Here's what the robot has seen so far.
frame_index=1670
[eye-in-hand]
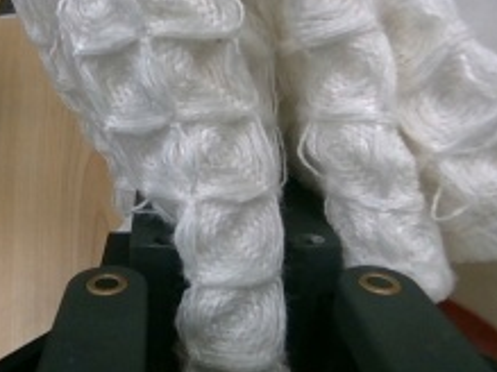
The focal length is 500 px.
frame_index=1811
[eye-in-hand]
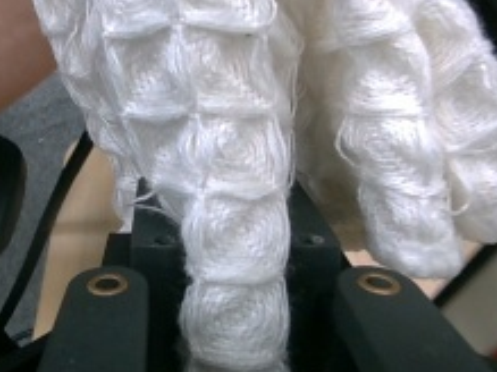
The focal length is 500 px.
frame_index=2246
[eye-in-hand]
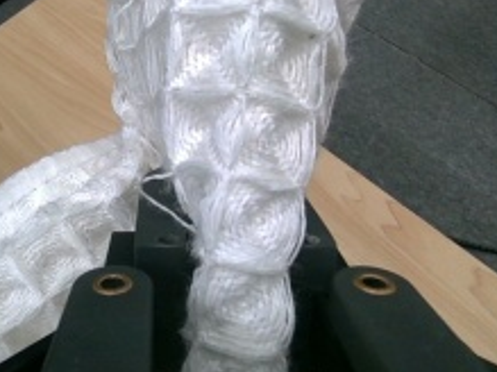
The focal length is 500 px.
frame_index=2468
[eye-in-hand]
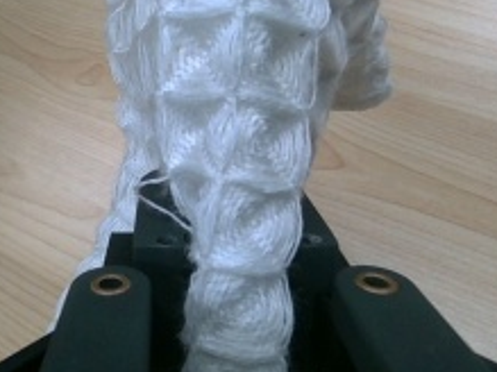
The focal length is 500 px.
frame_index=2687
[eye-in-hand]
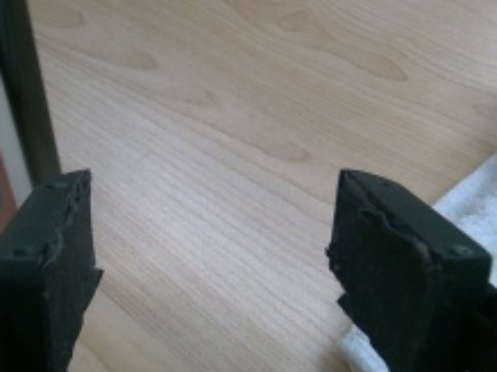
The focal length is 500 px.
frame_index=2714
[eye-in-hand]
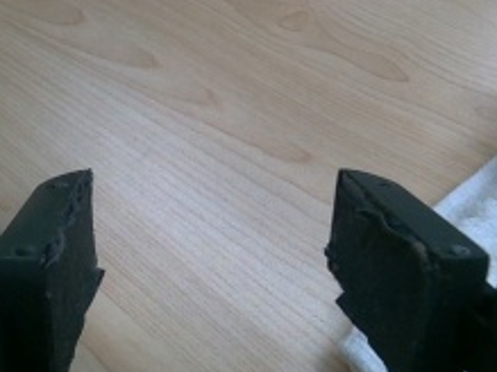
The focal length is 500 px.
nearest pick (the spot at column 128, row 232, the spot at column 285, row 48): The spot at column 128, row 232.
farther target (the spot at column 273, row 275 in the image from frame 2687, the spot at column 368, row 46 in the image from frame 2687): The spot at column 368, row 46 in the image from frame 2687.
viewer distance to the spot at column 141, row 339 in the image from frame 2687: 17.7 cm.
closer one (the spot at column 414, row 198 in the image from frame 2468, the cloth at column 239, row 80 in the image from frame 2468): The cloth at column 239, row 80 in the image from frame 2468.
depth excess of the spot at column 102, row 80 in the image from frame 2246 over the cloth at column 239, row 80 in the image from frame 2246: 42.1 cm.
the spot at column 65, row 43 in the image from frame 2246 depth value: 51.7 cm.
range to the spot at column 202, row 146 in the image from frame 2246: 7.4 cm.
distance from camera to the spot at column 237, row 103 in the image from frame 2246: 7.3 cm.
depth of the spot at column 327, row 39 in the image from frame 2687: 23.5 cm.
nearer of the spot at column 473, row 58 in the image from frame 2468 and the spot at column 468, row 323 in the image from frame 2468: The spot at column 468, row 323 in the image from frame 2468.
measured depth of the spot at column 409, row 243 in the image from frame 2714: 7.8 cm.
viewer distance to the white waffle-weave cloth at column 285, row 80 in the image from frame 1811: 8.5 cm.
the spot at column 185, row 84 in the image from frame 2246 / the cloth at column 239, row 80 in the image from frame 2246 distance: 0.8 cm.
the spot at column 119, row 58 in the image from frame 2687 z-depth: 23.2 cm.
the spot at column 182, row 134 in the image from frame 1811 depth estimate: 7.6 cm.
